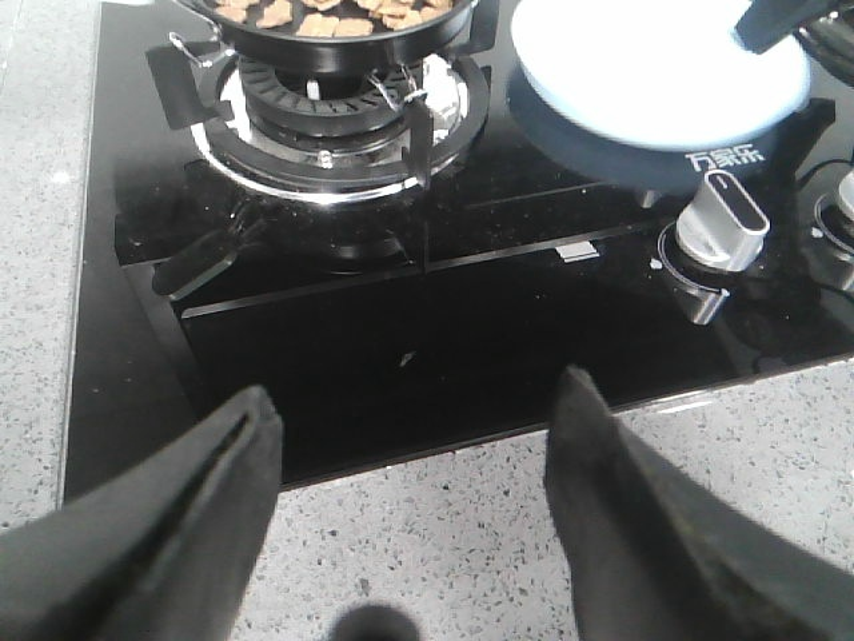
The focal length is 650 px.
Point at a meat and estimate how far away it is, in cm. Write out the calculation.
Location: (318, 26)
Endpoints: (302, 25), (336, 25)
Span in the image = 336 − 302 = 34 px
Physical span ≈ 1.8 cm
Distance from the camera = focal length × physical span ÷ span in the image = 650 × 1.8 ÷ 34 = 34.4 cm
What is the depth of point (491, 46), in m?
0.449
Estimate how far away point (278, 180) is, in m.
0.360
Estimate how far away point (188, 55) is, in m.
0.343
